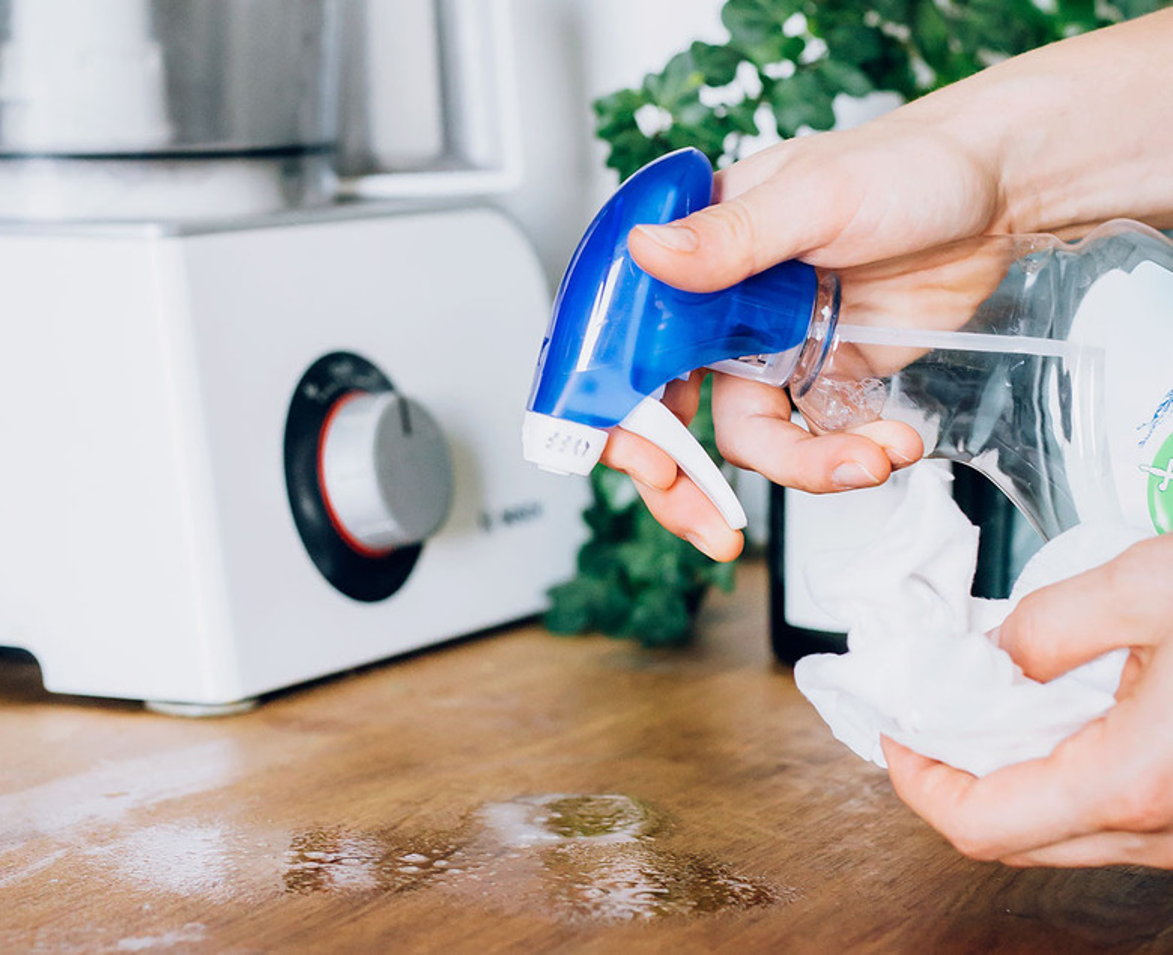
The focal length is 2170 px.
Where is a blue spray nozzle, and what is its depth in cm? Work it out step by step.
Position in the image: (650, 333)
Endpoints: (572, 471), (710, 167)
Span in the image = √((710 − 572)² + (471 − 167)²) = 334 px
Actual span ≈ 9.5 cm
Distance = focal length × actual span ÷ span in the image = 2170 × 9.5 ÷ 334 = 61.7 cm
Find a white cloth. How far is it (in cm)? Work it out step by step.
Position in the image: (948, 641)
Endpoints: (812, 593), (1113, 698)
Span in the image = √((1113 − 812)² + (698 − 593)²) = 319 px
Actual span ≈ 8.4 cm
Distance = focal length × actual span ÷ span in the image = 2170 × 8.4 ÷ 319 = 57.1 cm
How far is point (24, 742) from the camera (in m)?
0.77
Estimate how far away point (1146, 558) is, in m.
0.56
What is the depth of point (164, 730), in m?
0.78
